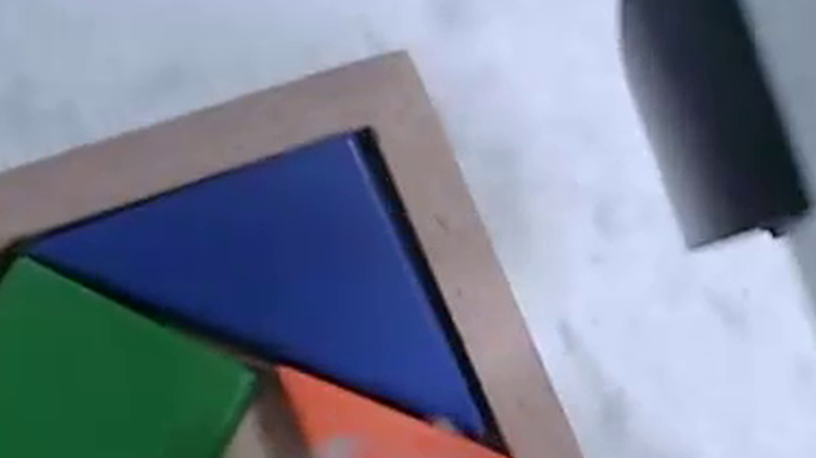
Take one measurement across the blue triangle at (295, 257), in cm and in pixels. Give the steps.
Actual span ~ 3.1 cm
Edge pixels: (259, 354), (343, 133)
Span in the image = sqrt((343 - 259)**2 + (354 - 133)**2) = 236 px
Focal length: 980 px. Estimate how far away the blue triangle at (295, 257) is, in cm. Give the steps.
Depth = focal length * actual span / span in the image = 980 * 3.1 / 236 = 12.9 cm
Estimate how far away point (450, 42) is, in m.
0.139
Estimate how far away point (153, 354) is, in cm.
12.2
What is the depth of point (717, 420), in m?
0.138
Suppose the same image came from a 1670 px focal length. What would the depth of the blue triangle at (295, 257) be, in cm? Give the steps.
Depth = focal length * actual span / span in the image = 1670 * 3.1 / 236 = 21.9 cm
